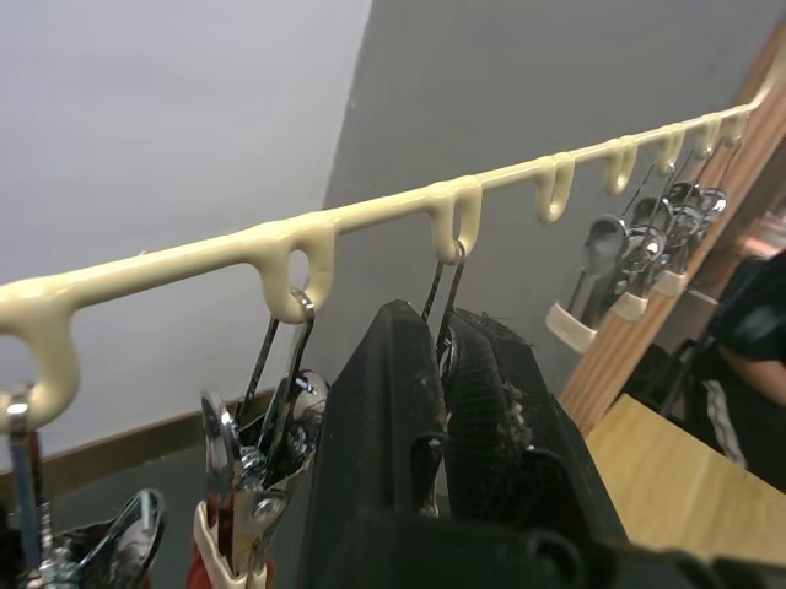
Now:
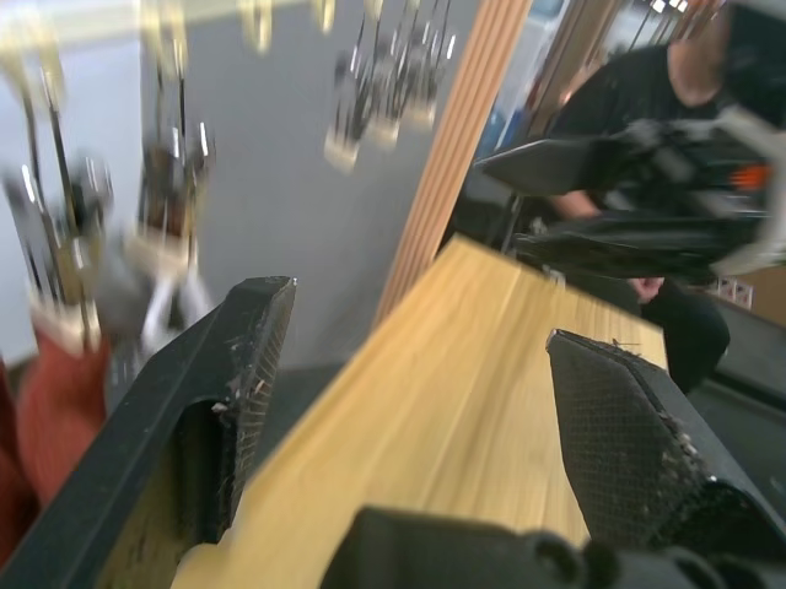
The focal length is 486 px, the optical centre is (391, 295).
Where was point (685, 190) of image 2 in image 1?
out of view
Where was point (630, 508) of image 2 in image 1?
on the gripper
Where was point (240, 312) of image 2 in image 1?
on the gripper
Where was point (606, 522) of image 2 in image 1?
on the gripper
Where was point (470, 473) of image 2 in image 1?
out of view
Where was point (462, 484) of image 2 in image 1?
out of view
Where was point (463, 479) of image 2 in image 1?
out of view
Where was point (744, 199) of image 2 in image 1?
out of view
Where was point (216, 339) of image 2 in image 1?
on the gripper
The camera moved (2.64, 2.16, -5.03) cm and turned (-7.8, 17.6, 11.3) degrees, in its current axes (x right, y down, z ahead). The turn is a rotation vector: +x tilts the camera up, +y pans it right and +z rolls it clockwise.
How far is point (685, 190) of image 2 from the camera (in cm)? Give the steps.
Match in image 1: out of view, so can't triangulate
Depth ~ 18.6 cm
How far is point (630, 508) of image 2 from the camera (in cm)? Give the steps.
Match in image 1: it moves with the camera, so can't triangulate
Depth ~ 6.9 cm
